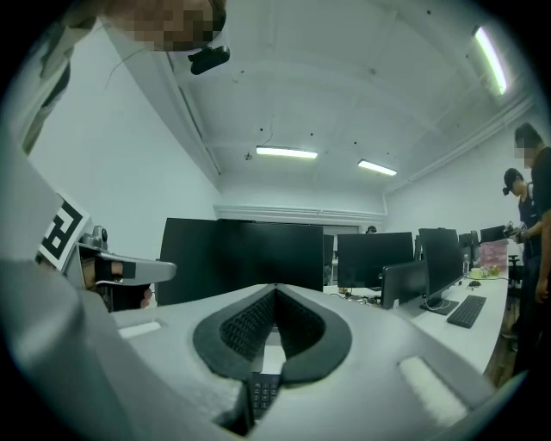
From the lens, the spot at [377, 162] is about 2.78 meters away.
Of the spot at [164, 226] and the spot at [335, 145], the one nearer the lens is the spot at [164, 226].
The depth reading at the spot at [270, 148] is 2.18 meters.
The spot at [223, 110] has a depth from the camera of 1.92 meters.
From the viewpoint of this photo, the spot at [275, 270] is 0.35 meters away.
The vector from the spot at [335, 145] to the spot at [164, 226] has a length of 3.51 meters.
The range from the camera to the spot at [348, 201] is 3.46 meters.
